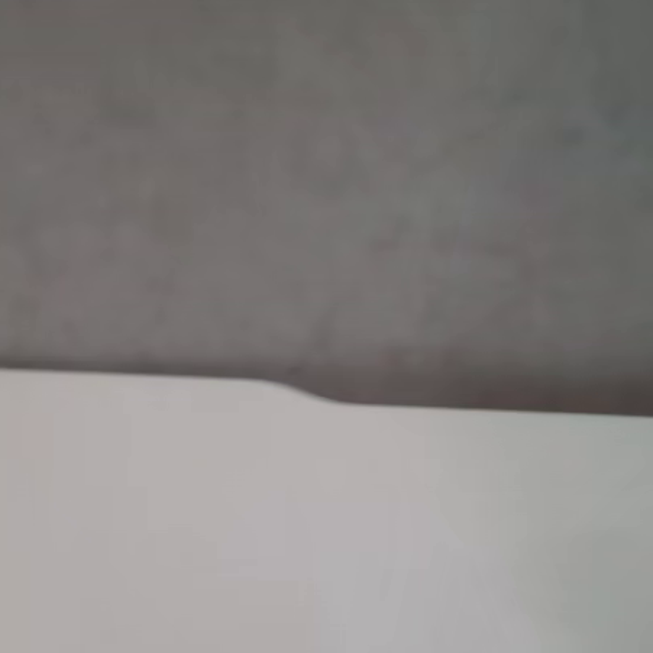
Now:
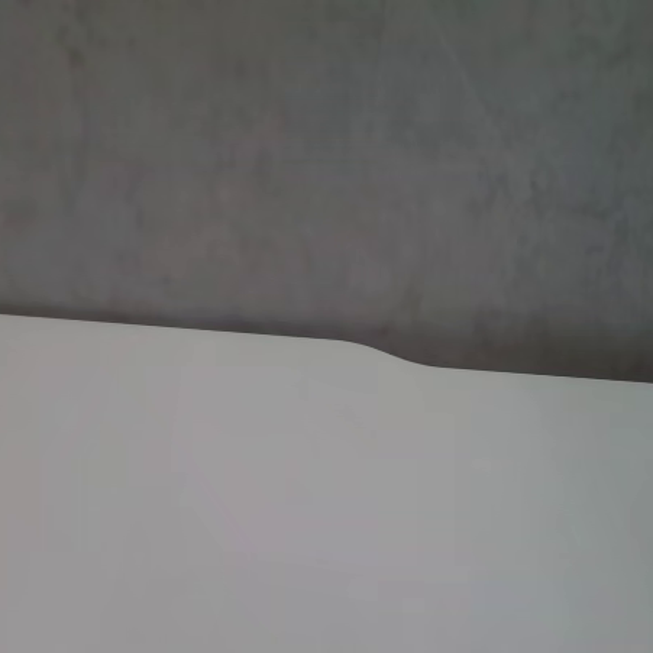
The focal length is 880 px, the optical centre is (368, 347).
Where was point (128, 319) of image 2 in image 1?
[30, 363]
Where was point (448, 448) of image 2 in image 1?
[355, 490]
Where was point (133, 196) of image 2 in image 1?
[31, 240]
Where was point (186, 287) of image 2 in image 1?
[89, 330]
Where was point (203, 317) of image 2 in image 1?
[109, 360]
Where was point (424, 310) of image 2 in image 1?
[335, 348]
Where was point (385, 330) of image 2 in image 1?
[297, 368]
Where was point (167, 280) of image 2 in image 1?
[69, 323]
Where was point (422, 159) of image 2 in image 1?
[325, 201]
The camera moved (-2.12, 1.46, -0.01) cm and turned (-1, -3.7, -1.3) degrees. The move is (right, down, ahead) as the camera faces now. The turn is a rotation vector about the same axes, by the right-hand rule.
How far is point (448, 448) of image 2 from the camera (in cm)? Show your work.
Match in image 1: (355, 490)
Lens distortion: small
Without the rotation = (355, 490) rotated by (1, 3.7, 1.3) degrees = (409, 475)
Parallax in x = 409 - 448 = -39 px
Pixels from centre = 409 - 368 = 41 px
Depth = (focal length * move right - pixels from centre * move ahead) / parallax = (880 * (-2.12) - 41 * (-0.01)) / (-39) = (-1865.6 - (-0.41)) / (-39) = -1865.19 / (-39) = 47.8 cm
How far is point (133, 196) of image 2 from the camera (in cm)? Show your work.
Match in image 1: (31, 240)
Lens distortion: small
Without the rotation = (31, 240) rotated by (1, 3.7, 1.3) degrees = (97, 220)
Parallax in x = 97 - 133 = -36 px
Pixels from centre = 97 - 368 = -271 px
Depth = (focal length * move right - pixels from centre * move ahead) / parallax = (880 * (-2.12) - (-271) * (-0.01)) / (-36) = (-1865.6 - 2.71) / (-36) = -1868.31 / (-36) = 51.9 cm
